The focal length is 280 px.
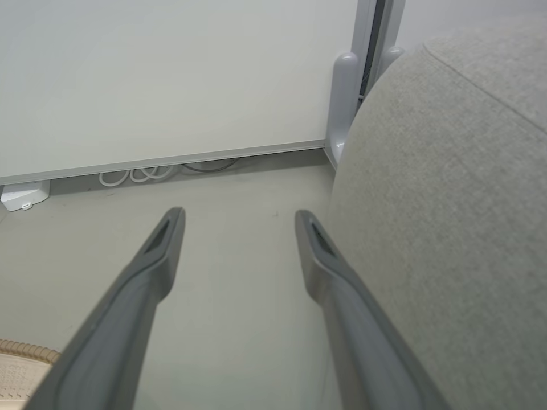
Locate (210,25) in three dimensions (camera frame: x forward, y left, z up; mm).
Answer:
(402, 94, 268)

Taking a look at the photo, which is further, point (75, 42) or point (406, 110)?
point (75, 42)

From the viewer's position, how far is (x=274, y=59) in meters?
0.454

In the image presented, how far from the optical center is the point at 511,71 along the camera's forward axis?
0.154 m

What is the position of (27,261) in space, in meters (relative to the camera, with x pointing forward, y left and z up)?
(0.465, 0.459, -0.107)

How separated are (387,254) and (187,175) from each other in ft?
1.739

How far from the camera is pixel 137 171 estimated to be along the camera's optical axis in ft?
2.116

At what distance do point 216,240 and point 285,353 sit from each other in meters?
0.222

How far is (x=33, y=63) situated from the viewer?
0.387 m

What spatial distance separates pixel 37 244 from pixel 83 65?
353 millimetres

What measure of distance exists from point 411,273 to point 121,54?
481 mm

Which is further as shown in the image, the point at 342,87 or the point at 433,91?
the point at 342,87

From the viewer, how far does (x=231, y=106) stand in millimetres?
498

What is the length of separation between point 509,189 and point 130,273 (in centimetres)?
15.1

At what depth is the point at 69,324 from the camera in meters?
0.386

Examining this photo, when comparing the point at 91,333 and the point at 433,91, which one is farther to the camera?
the point at 433,91

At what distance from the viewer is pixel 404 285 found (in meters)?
0.182

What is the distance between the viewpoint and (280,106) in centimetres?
51.4

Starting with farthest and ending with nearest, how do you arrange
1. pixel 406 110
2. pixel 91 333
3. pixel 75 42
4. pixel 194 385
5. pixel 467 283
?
pixel 75 42 → pixel 194 385 → pixel 406 110 → pixel 467 283 → pixel 91 333

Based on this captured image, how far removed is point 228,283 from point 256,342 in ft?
0.328

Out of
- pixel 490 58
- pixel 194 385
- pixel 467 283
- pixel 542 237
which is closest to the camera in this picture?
pixel 542 237

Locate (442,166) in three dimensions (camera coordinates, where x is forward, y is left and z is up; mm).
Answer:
(159, -91, 21)

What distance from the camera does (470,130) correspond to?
151 millimetres
